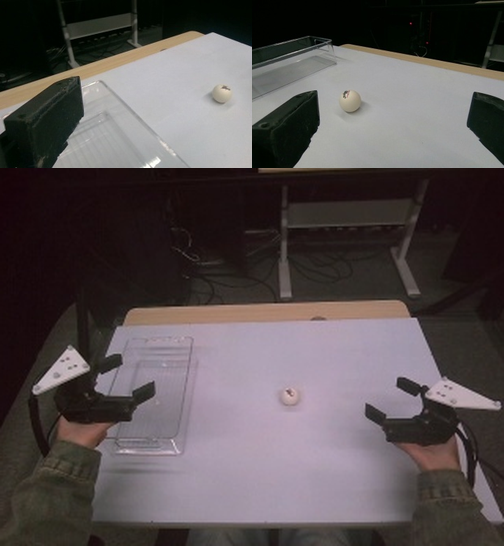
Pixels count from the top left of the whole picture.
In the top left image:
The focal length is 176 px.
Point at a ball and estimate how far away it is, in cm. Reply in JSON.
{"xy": [222, 94], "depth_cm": 36.5}
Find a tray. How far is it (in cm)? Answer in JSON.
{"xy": [102, 91], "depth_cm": 32.6}
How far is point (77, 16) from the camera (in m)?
1.852
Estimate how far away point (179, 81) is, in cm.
45.0
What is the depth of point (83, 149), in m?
0.286
